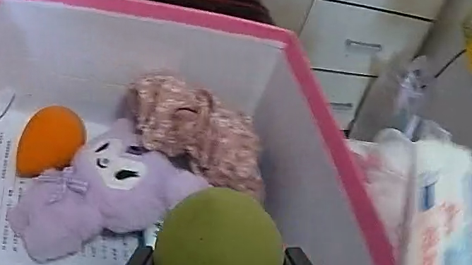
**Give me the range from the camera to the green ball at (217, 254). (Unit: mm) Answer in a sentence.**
From where the picture was taken, the green ball at (217, 254) is about 130 mm away.

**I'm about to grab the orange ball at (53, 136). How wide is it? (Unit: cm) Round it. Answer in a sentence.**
The orange ball at (53, 136) has a width of 5 cm.

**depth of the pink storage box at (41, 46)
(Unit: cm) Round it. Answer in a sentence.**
Seen from the camera, the pink storage box at (41, 46) lies at a depth of 34 cm.

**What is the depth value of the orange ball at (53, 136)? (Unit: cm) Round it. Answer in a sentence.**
In camera coordinates, the orange ball at (53, 136) has a depth of 33 cm.

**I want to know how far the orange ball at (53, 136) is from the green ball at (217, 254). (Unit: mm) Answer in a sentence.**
A straight line from the orange ball at (53, 136) to the green ball at (217, 254) would be 224 mm long.

